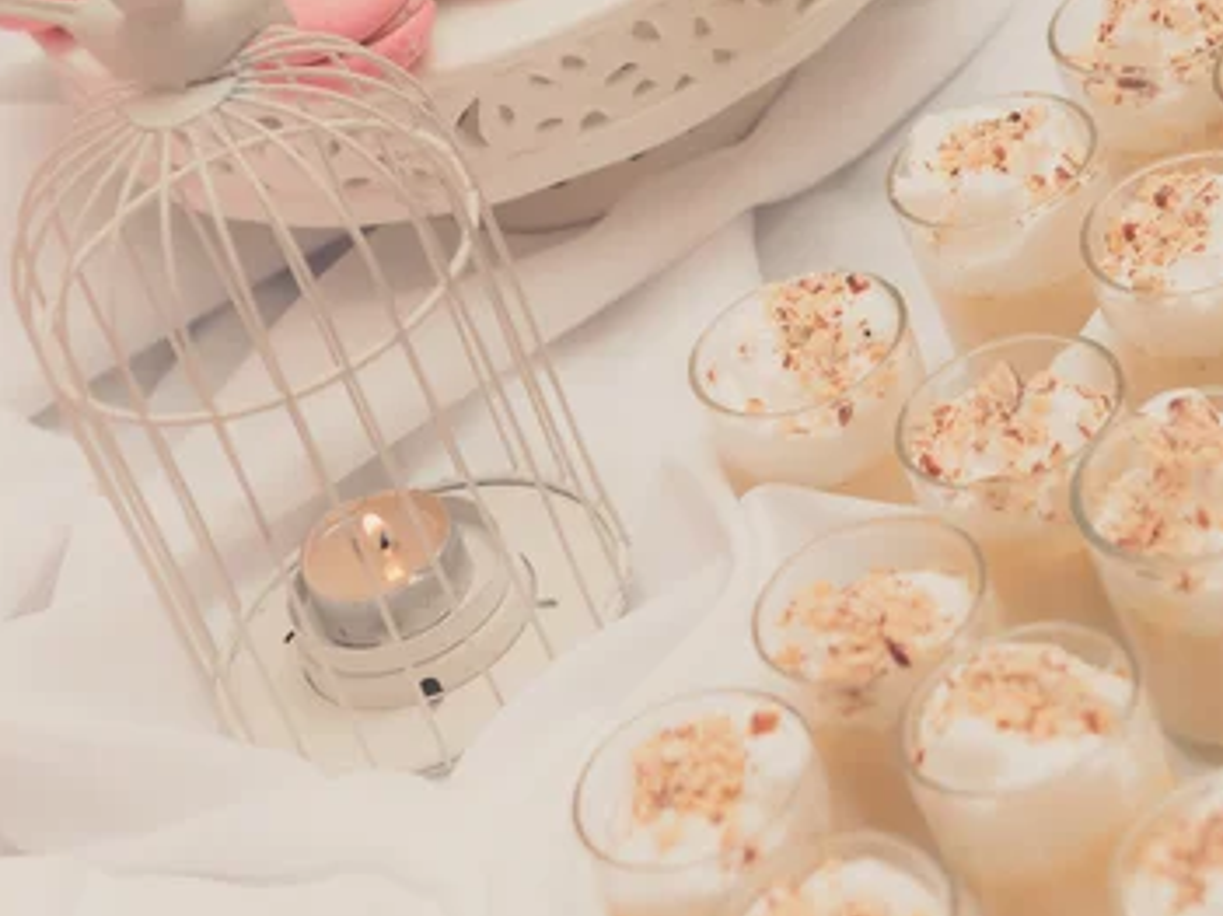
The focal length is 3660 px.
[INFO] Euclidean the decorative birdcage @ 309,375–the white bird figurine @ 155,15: 166 mm.
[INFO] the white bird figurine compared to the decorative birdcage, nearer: The white bird figurine.
